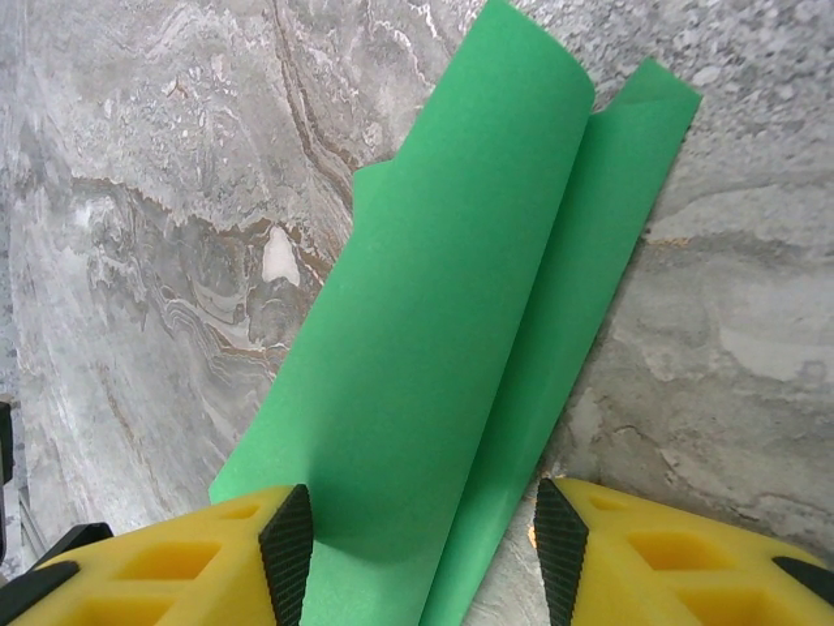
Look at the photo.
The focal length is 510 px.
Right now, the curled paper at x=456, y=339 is 3 centimetres from the gripper tips.
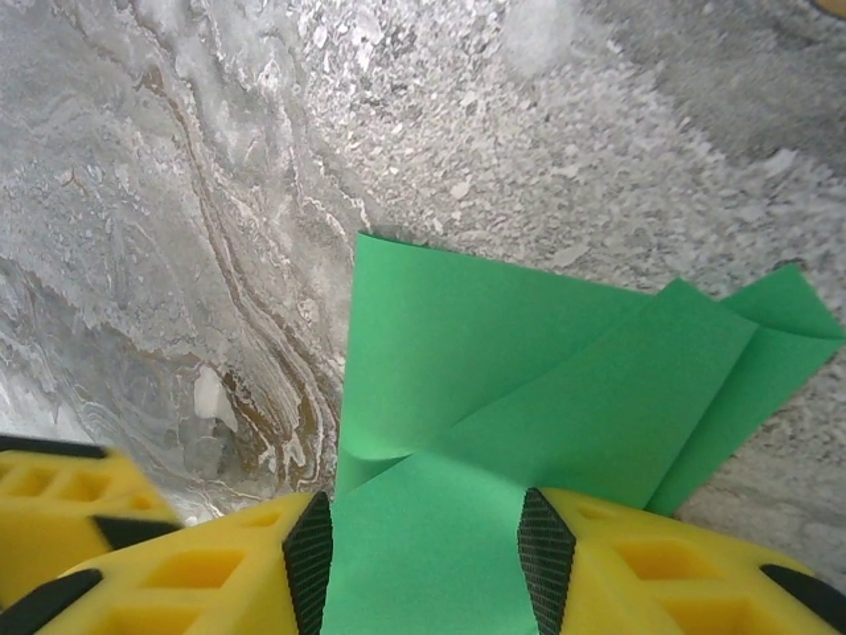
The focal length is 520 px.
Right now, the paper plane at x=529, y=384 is 3 centimetres from the gripper tips.
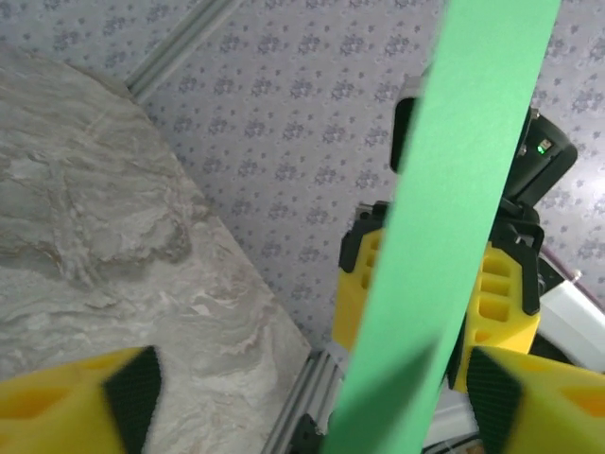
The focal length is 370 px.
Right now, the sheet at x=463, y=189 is 6 centimetres from the gripper tips.
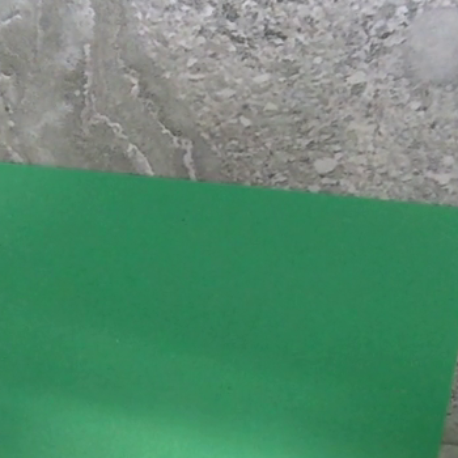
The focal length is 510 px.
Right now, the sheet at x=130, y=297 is 3 centimetres from the gripper tips.
